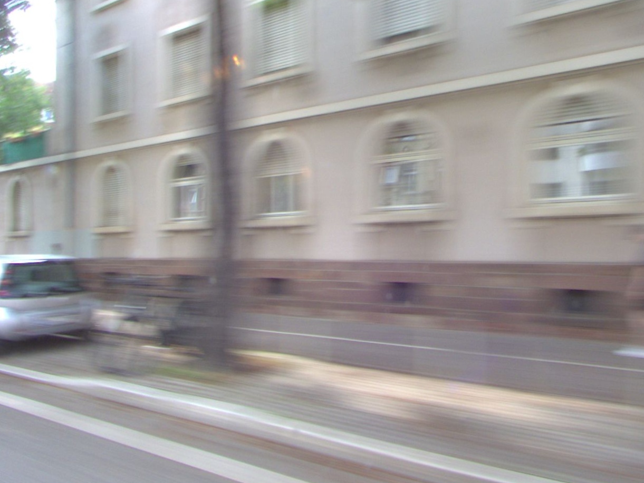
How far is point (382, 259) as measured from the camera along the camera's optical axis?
9.71 m

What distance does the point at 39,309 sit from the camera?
27.8ft

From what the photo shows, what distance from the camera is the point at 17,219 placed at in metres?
18.7

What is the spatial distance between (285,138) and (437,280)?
4.52 meters

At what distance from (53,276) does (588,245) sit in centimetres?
925

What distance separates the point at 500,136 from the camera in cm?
830

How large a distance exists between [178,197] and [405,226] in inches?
265

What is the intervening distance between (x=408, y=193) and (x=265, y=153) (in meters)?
3.65

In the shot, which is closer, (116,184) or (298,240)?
(298,240)

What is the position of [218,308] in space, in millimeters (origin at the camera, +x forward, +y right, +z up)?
(5891, -1136, -713)

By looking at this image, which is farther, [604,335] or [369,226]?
[369,226]

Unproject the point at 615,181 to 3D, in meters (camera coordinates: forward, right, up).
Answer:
(7.68, 4.57, 0.91)

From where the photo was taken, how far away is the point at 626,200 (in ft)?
23.4

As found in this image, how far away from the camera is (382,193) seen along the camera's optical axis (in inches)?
391

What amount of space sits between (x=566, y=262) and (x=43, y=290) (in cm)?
812

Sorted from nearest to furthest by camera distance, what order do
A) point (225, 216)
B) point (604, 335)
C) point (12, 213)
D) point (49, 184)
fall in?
point (225, 216) → point (604, 335) → point (49, 184) → point (12, 213)

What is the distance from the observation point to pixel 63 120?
659 inches

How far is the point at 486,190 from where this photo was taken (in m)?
8.42

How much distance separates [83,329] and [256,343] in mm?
3278

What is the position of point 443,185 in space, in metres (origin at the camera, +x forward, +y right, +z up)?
(8.90, 2.14, 0.94)

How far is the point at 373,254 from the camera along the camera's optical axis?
9807 millimetres

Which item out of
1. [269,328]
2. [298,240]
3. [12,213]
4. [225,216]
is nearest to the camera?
[225,216]

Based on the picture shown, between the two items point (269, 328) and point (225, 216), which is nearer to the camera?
point (225, 216)
